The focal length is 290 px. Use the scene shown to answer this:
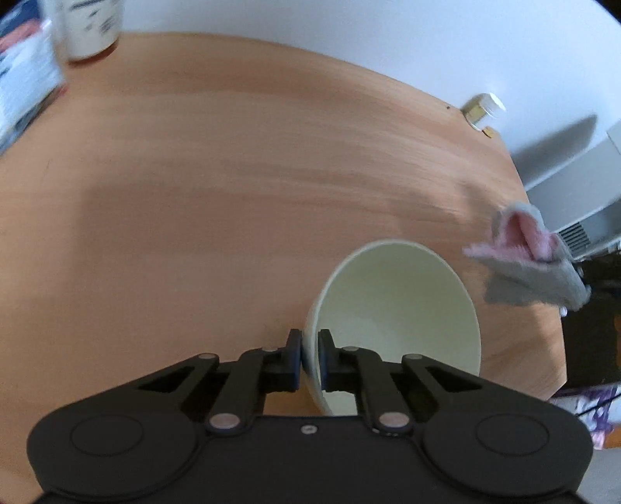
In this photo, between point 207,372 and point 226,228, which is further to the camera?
point 226,228

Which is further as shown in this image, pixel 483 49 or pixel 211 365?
pixel 483 49

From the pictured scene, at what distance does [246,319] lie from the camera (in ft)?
0.58

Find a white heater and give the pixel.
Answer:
(582, 194)

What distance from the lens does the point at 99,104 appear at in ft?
0.59

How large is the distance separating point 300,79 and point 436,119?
0.21m

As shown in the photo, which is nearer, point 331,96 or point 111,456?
point 111,456

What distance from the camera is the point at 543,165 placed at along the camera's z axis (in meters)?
0.52

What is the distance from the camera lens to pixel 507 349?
0.866 feet

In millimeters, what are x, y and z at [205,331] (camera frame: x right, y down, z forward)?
(-63, 43, 166)

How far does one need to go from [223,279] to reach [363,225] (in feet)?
0.40

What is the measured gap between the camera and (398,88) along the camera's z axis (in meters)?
0.35

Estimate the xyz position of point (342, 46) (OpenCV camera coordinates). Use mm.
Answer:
(44, -282, 303)

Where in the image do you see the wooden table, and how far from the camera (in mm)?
[233, 194], 203 mm

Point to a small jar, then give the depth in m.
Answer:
(483, 109), 0.368 m

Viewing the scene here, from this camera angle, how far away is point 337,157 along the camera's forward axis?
252mm

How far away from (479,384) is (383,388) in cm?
3.0

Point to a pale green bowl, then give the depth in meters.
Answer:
(400, 310), 0.175 meters

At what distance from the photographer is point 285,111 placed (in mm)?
250

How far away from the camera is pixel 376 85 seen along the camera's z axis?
0.33 m

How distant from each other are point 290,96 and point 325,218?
0.14 metres
